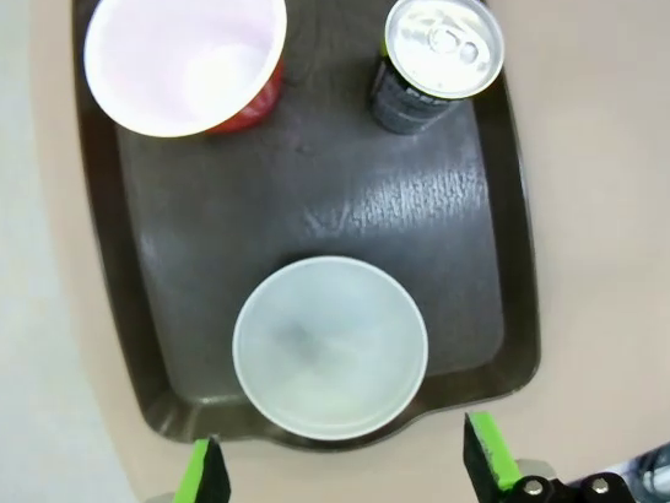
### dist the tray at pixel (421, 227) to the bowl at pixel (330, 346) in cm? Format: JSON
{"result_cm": 10.3}

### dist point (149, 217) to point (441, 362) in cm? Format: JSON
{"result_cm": 23.5}

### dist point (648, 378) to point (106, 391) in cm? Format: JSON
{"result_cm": 49.8}

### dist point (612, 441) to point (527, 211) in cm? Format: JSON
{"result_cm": 27.7}

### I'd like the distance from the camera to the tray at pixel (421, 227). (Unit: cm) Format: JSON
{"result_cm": 30.2}

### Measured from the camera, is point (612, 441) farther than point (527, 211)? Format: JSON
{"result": true}

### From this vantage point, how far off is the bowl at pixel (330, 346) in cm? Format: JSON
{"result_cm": 29.9}

